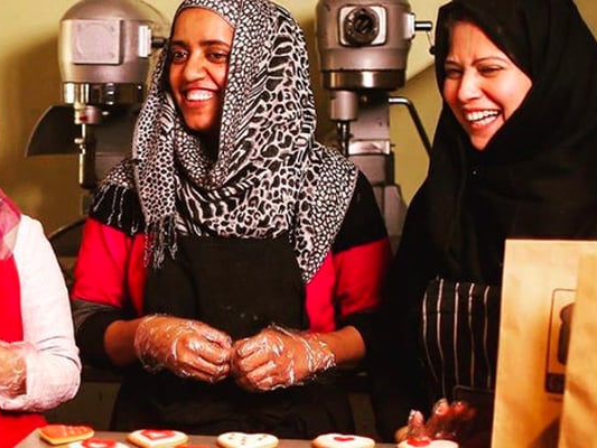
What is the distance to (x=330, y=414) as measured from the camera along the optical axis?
2.01 m

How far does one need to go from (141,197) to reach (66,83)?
0.49 m

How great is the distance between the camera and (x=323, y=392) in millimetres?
2021

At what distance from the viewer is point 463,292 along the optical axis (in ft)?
5.86

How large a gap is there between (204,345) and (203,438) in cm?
29

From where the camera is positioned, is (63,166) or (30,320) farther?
(63,166)

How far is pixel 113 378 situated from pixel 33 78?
0.83m

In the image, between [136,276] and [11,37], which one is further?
[11,37]

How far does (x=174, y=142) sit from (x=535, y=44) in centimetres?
70

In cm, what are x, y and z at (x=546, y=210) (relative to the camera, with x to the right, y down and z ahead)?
(38, -2, 171)

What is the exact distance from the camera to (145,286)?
2.01 metres

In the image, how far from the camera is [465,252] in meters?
1.80

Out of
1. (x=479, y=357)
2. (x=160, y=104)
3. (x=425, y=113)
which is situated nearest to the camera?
(x=479, y=357)

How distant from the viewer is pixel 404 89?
2702 millimetres

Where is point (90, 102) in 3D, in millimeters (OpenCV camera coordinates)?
(-448, -261, 2374)

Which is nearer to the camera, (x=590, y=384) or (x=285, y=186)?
(x=590, y=384)

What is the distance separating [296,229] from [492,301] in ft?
1.43

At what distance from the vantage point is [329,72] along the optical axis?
91.7 inches

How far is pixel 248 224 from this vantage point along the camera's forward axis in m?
1.99

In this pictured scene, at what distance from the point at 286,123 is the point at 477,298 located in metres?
0.50

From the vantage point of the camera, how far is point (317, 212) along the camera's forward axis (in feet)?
6.67

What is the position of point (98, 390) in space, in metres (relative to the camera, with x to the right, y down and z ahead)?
(-0.49, 0.40, 2.67)

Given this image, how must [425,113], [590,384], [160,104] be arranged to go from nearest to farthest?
[590,384], [160,104], [425,113]
